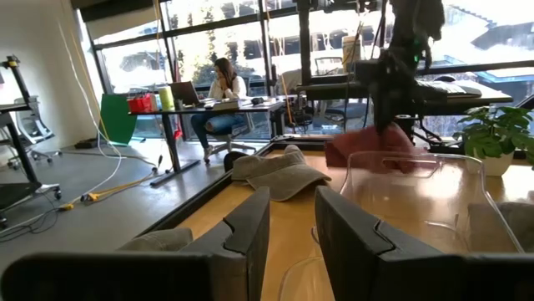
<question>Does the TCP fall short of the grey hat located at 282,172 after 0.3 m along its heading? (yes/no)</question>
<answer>yes</answer>
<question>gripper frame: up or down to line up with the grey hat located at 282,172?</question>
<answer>down</answer>
